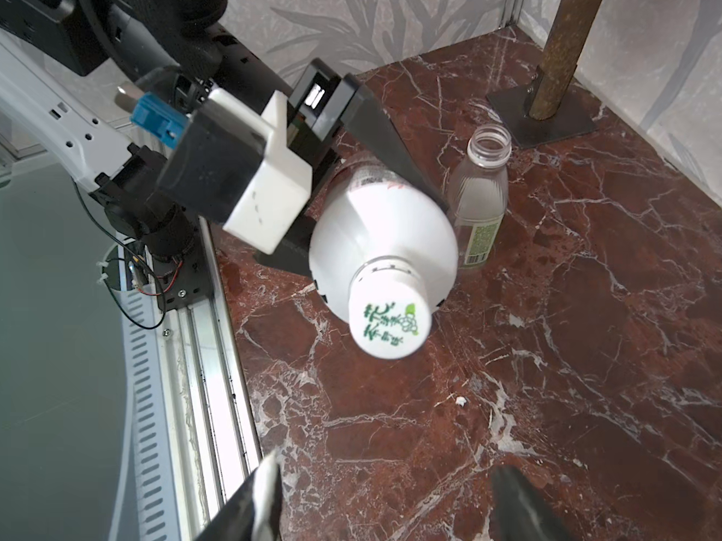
Say how far the tool tip is from the white bottle.
~9 cm
How far ahead along the tool axis is the printed cap from the TCP?
~5 cm
